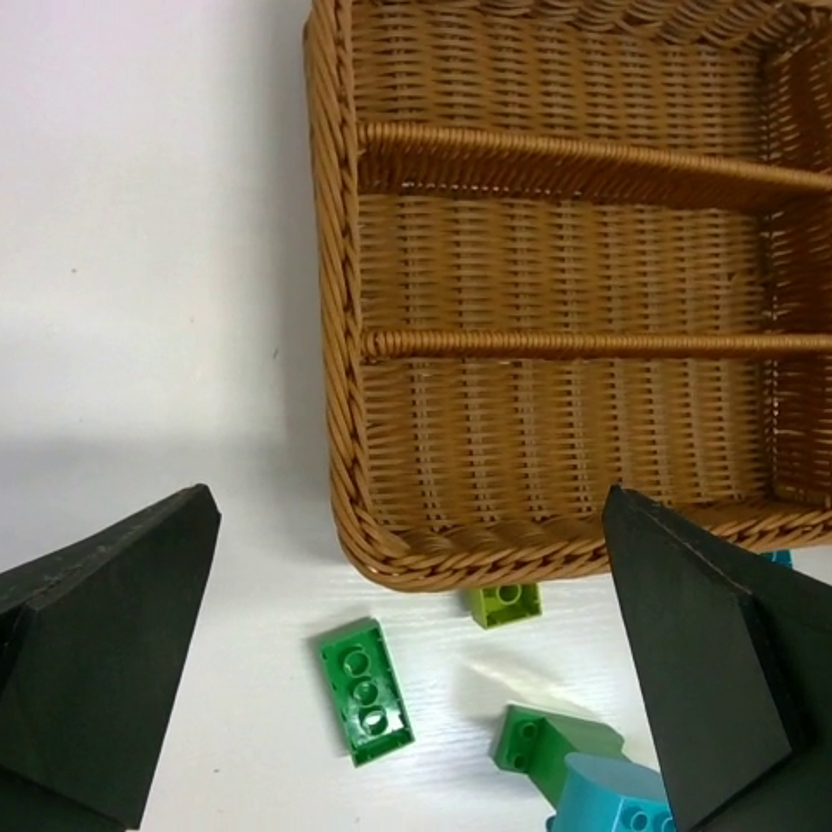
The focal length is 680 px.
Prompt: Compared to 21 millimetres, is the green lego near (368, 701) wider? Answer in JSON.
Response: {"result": true}

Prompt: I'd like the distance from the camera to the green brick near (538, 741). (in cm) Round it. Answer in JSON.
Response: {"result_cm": 35}

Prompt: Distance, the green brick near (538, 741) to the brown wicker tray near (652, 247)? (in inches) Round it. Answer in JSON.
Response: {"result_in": 11}

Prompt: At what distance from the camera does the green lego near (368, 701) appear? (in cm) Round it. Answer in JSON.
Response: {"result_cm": 33}

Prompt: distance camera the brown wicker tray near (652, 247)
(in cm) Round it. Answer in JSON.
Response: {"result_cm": 38}

